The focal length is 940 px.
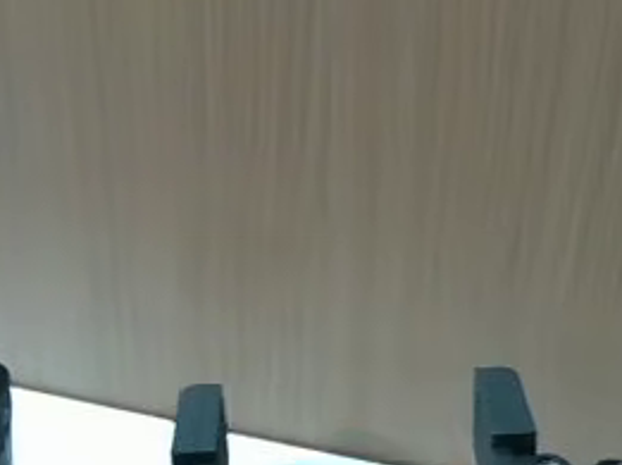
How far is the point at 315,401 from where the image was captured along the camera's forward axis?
542mm

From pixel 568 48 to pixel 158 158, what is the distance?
0.21m

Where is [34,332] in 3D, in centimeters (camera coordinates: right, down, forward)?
(-16.4, 5.8, 57.1)

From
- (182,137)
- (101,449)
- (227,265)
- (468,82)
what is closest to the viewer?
(468,82)

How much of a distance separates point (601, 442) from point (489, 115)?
0.19 metres

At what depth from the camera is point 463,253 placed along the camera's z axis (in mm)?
465

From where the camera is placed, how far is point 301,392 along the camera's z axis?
1.778 feet

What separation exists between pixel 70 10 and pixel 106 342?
0.664 feet

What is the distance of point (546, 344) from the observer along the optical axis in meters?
0.48

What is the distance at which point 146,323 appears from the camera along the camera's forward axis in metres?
0.55

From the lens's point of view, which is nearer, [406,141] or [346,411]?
[406,141]

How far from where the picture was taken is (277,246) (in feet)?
1.62

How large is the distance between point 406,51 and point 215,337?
209mm

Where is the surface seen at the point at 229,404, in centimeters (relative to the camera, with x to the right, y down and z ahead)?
(-4.7, 9.8, 56.1)

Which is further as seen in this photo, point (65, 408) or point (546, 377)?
point (65, 408)

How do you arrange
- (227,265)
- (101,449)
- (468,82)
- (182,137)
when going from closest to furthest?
(468,82)
(182,137)
(227,265)
(101,449)

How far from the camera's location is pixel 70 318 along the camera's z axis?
21.99 inches

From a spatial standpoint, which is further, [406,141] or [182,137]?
[182,137]

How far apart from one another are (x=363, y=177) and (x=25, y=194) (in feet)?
0.64

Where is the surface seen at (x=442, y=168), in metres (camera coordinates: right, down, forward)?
(0.062, -0.031, 0.443)

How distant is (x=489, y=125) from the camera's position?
0.42 metres

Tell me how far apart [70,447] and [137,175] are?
0.565 ft

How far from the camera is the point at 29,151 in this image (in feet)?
1.66
